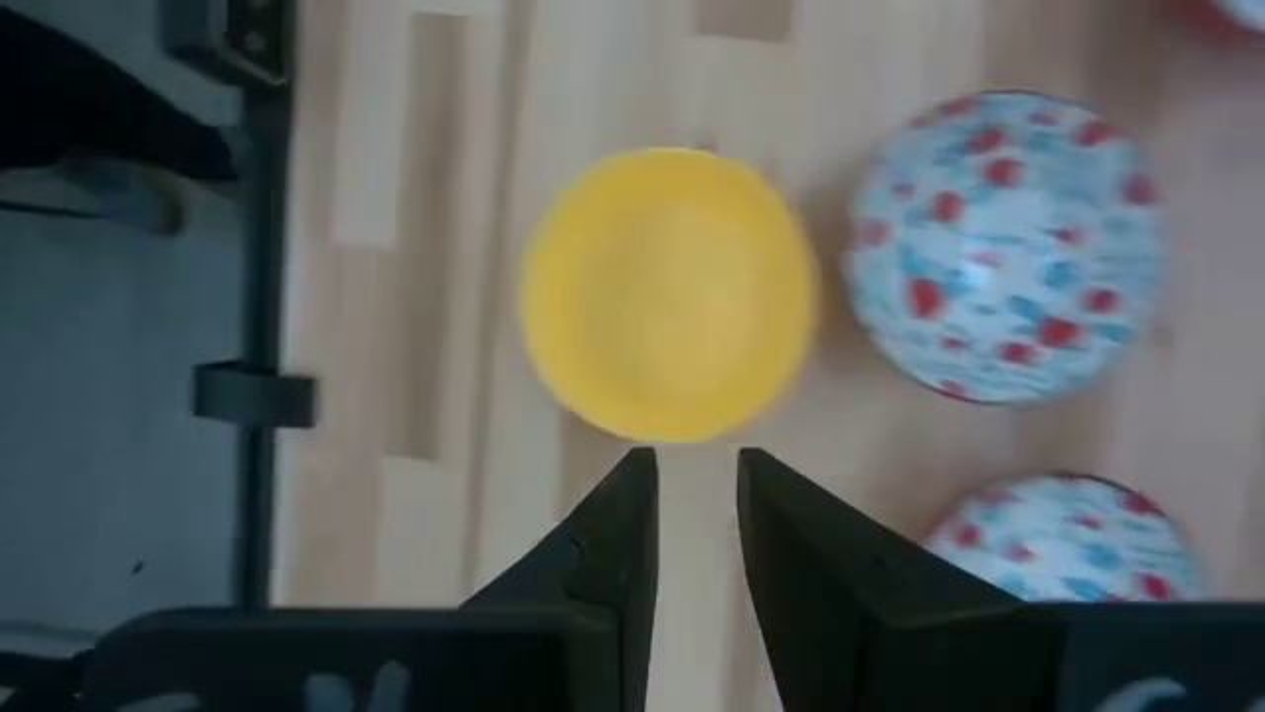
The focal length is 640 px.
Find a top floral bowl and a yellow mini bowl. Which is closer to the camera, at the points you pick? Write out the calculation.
Top floral bowl: pixel (1003, 264), depth ≈ 22.7 cm
Yellow mini bowl: pixel (669, 267), depth ≈ 30.2 cm
Comparison: 22.7 < 30.2
Answer: top floral bowl
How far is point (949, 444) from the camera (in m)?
0.31
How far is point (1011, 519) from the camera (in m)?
0.25
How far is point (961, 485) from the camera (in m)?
0.31
